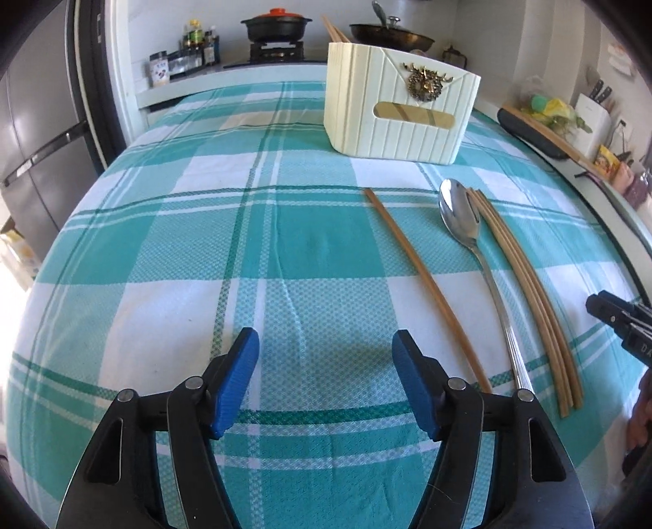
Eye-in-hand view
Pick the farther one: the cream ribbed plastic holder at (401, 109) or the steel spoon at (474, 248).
cream ribbed plastic holder
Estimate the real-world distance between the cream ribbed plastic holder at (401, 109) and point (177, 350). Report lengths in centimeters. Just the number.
27.2
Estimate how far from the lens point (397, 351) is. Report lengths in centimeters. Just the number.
10.5
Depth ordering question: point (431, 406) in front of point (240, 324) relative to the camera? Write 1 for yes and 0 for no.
1
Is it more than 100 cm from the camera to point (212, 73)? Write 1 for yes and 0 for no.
0
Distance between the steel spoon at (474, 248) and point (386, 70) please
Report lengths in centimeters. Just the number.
17.7
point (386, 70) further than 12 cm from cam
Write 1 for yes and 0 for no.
1
